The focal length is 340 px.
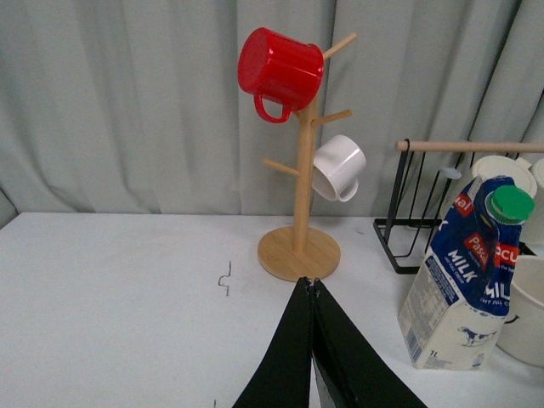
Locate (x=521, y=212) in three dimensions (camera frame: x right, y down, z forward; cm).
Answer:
(19.4, 0.2, 26.1)

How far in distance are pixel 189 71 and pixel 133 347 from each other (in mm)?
353

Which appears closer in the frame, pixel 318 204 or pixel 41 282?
pixel 41 282

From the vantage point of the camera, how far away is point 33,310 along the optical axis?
42.3cm

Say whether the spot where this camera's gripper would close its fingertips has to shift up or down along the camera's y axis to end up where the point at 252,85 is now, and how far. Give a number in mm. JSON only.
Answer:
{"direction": "up", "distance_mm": 148}

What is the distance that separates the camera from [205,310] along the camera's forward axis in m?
0.429

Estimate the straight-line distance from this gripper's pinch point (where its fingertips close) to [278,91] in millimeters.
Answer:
290

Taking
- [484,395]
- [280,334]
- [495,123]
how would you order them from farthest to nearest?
[495,123], [484,395], [280,334]

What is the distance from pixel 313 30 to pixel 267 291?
34.8cm

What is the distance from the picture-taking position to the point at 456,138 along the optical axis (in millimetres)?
523

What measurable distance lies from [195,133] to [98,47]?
0.165m

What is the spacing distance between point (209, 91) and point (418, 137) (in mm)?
329

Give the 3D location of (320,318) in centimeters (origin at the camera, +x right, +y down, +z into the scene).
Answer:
(1.1, 2.6, 8.0)

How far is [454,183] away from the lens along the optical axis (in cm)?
46.9

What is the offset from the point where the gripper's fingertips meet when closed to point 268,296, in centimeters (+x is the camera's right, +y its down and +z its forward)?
(-1.4, 9.4, 35.0)

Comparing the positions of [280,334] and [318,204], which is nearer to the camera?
[280,334]

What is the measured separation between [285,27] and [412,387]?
1.446 feet

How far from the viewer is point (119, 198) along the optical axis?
0.588 metres

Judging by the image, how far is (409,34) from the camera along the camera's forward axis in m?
0.443

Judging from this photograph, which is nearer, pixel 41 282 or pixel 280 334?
pixel 280 334

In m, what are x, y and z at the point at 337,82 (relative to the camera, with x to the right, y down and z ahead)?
(0.090, -0.172, 0.461)

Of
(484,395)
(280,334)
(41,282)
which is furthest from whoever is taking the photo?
(41,282)

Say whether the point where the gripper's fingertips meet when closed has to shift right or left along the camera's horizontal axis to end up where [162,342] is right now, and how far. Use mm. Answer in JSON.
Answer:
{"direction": "left", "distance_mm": 134}

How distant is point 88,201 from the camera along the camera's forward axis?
0.596 meters

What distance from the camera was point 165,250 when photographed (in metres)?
0.529

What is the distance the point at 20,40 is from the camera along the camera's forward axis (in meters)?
0.432

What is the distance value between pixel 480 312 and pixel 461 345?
56 mm
